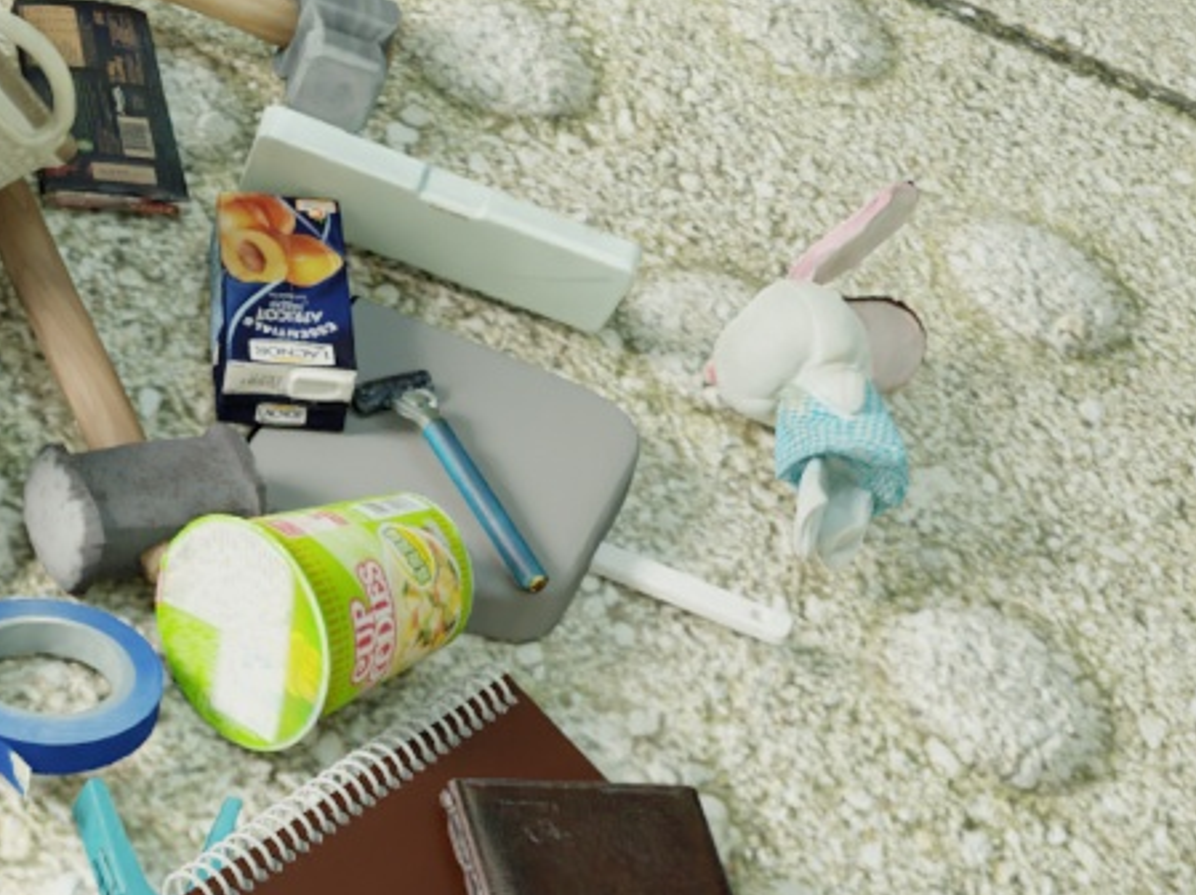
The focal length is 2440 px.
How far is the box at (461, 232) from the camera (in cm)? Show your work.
Edges: (251, 149), (625, 296)
True size ≈ 20.1 cm
Apparent size = sqrt((625 - 251)^2 + (296 - 149)^2) = 402 px
Distance from the camera = focal length * true size / apparent size = 2440 * 20.1 / 402 = 122.0 cm
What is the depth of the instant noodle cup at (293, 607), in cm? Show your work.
Edges: (154, 605), (473, 605)
True size ≈ 13.2 cm
Apparent size = 473 - 154 = 319 px
Distance from the camera = focal length * true size / apparent size = 2440 * 13.2 / 319 = 101.0 cm
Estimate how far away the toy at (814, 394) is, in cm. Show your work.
Edges: (877, 192), (836, 559)
True size ≈ 18.3 cm
Apparent size = sqrt((877 - 836)^2 + (559 - 192)^2) = 369 px
Distance from the camera = focal length * true size / apparent size = 2440 * 18.3 / 369 = 121.0 cm
